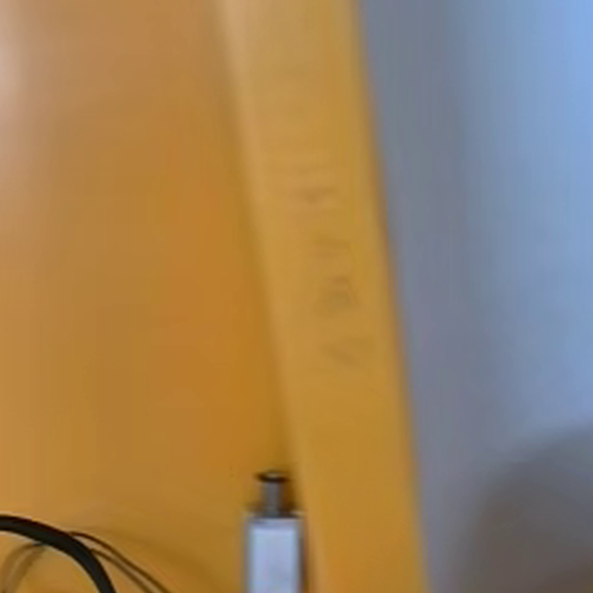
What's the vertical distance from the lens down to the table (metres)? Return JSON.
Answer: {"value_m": 0.194}
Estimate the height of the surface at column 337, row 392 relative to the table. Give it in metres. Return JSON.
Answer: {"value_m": 0.067}
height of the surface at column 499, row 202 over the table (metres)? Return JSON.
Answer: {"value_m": 0.000}
